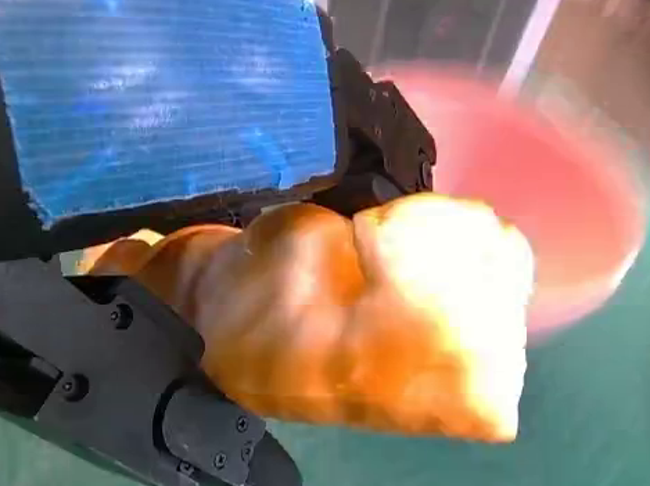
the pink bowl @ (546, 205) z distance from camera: 363 mm
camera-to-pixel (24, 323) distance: 71 mm
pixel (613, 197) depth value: 312 mm
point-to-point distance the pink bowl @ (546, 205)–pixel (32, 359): 348 mm
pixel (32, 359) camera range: 74 mm
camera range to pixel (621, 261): 277 mm
